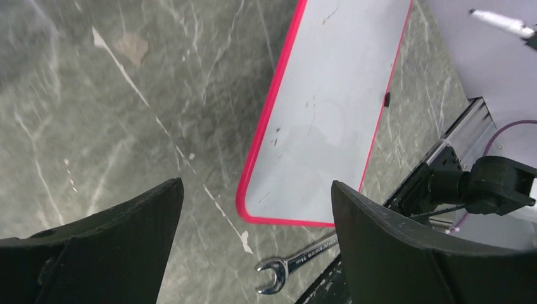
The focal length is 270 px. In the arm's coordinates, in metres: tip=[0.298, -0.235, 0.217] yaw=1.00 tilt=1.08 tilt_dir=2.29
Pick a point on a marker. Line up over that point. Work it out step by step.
Marker: at (513, 25)
Where the gripper would land: (184, 186)
Error right in the image ≈ 0.197 m
Error up in the image ≈ 0.126 m
Image right, in the arm's axes = (cos(yaw), sin(yaw)) = (cos(1.00), sin(1.00)) = (0.540, 0.841)
Image up, in the arm's axes = (-sin(yaw), cos(yaw)) = (-0.841, 0.540)
Move = error right * image right + error up * image up = 0.197 * (0.540, 0.841) + 0.126 * (-0.841, 0.540) = (0.000, 0.234) m
New position = tip + move = (0.298, -0.235) + (0.000, 0.234) = (0.298, -0.001) m
Distance to move = sqrt(0.000^2 + 0.234^2) = 0.234 m
Lined up to begin with (within 0.02 m)? 0.234 >= 0.02, so no
